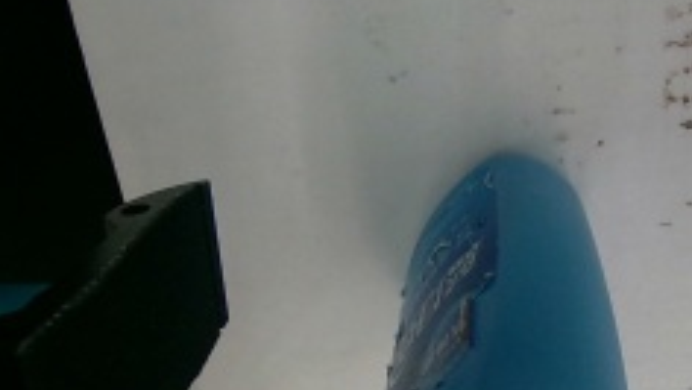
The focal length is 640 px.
is the point at <523, 80> further away than 10 centimetres from cam
Answer: Yes
How far off is the point at <590, 24> from whoever took this picture? No need to be exact.
Answer: Approx. 22 centimetres
The point at <403, 1> — depth? No need to be exact.
Answer: Approx. 23 centimetres
checking depth order, the point at <464, 86> or the point at <344, 256> nearer the camera?
Answer: The point at <464, 86>
How far back from the lens is the point at <268, 42>? No need to be exact.
Answer: Approx. 25 centimetres
Estimate the camera's range to the point at <57, 195>. No need to be exact.
Answer: Approx. 33 centimetres
